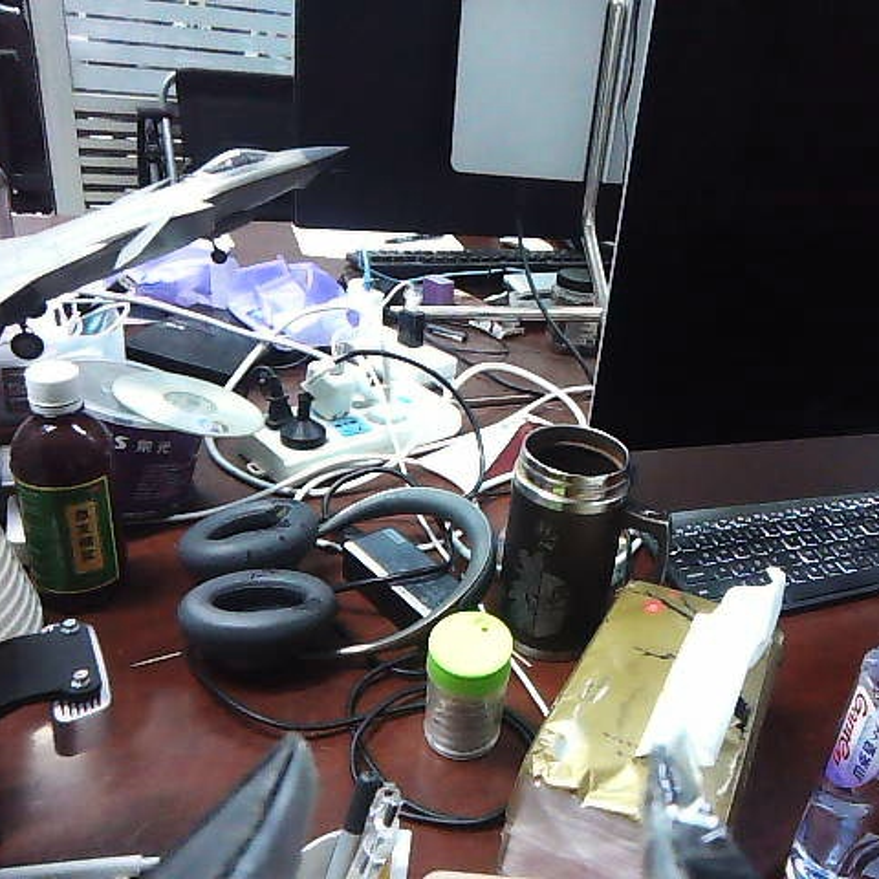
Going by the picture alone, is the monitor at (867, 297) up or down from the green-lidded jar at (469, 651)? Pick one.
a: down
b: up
b
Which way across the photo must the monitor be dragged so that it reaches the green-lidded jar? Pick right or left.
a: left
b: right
a
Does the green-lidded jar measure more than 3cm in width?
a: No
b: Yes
b
